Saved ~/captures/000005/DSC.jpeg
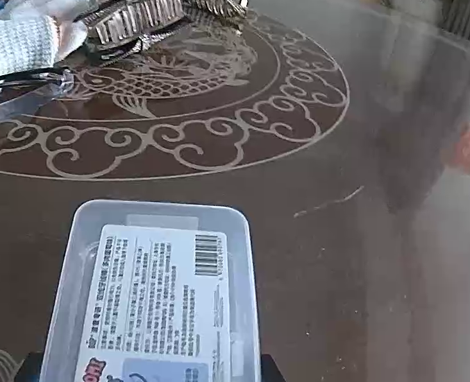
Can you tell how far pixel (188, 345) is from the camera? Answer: 9.4 cm
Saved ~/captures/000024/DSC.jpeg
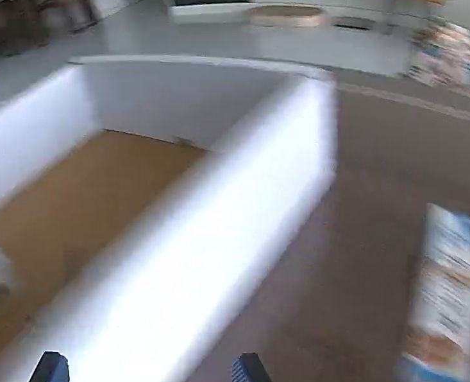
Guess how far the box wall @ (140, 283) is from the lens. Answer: 17.3 cm
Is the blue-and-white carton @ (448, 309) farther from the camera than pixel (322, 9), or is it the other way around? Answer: pixel (322, 9)
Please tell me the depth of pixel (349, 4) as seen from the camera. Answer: 252.8 cm
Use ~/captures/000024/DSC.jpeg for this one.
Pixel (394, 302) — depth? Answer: 24.4 cm
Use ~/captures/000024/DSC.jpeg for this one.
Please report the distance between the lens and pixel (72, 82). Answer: 44.7 cm
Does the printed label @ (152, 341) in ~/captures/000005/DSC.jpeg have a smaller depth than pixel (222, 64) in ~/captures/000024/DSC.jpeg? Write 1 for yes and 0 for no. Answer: 1
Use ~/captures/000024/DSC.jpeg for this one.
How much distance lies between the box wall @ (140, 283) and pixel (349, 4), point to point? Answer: 287.9 cm
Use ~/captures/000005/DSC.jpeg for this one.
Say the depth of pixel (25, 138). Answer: 19.7 cm
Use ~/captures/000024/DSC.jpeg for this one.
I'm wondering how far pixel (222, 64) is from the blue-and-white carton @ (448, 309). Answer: 25.7 cm
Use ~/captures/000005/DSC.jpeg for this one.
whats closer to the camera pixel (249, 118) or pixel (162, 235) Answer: pixel (162, 235)
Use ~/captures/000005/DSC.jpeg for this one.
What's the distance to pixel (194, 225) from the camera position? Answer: 12.2 cm
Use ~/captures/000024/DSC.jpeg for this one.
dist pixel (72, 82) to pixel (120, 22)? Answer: 336.2 cm
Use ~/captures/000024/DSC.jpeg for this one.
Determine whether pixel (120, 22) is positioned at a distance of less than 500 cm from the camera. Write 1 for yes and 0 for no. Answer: 1
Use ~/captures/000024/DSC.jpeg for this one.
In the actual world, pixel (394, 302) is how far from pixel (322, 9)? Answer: 275.6 cm
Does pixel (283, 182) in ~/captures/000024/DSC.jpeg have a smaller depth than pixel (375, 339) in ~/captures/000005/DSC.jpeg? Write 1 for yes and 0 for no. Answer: 0
